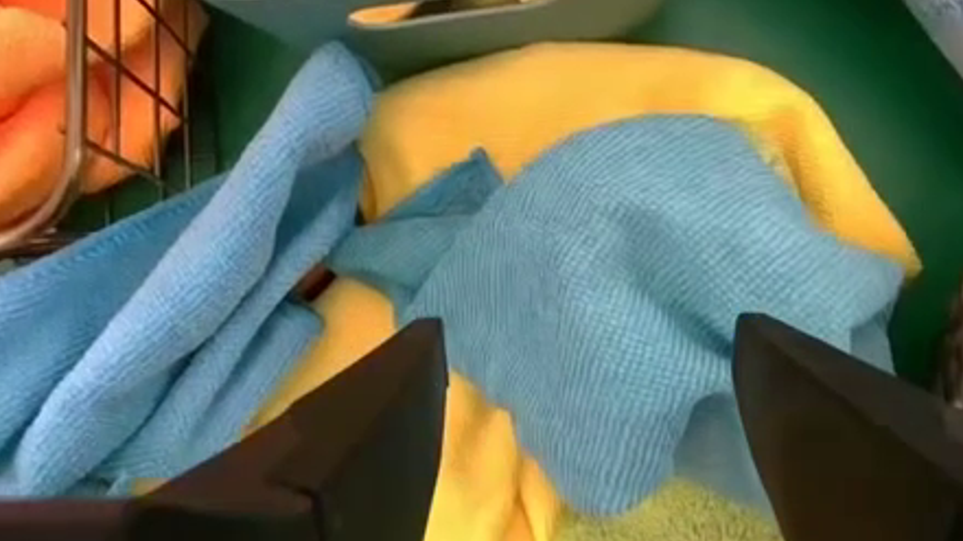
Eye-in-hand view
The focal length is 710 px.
Input: Does the yellow towel located at (x=508, y=101) have to shift right to be in line with the gripper, which stays put?
(A) No (B) Yes
Output: B
Input: How should the gripper move laterally to line up with the light blue towel located at (x=644, y=237): to the right or to the left?
(A) right (B) left
Output: A
Input: gripper needs to close in on the yellow towel located at (x=508, y=101) — up or down in the frame?
(A) up (B) down
Output: A
Input: in the picture, is the yellow towel located at (x=508, y=101) down or up relative to the light blue towel located at (x=644, y=237)?
(A) down (B) up
Output: B
